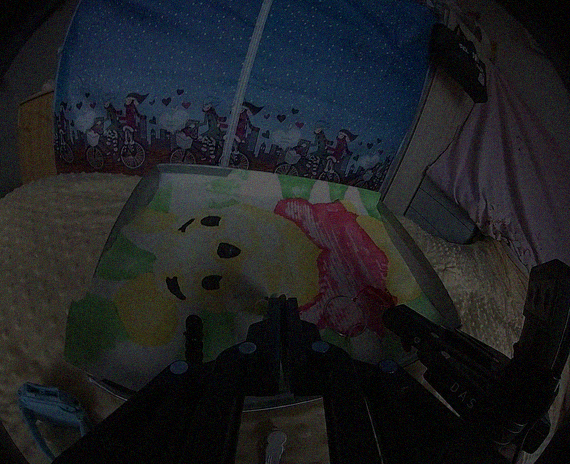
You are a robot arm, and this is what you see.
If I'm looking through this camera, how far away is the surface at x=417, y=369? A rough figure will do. 16 centimetres, roughly.
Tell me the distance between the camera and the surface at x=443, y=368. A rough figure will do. The camera is 8 centimetres from the surface at x=443, y=368.
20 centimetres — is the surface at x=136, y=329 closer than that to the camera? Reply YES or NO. YES
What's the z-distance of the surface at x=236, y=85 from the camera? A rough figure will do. It's 53 centimetres away.
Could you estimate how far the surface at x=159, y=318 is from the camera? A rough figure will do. Its depth is about 14 centimetres.
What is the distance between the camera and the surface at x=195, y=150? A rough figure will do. About 63 centimetres from the camera.
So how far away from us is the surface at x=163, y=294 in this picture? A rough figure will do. The depth is 15 centimetres.
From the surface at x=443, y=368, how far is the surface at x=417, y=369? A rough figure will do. The distance is about 10 centimetres.
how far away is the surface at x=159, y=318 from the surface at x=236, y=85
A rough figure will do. Best guess: 67 centimetres.
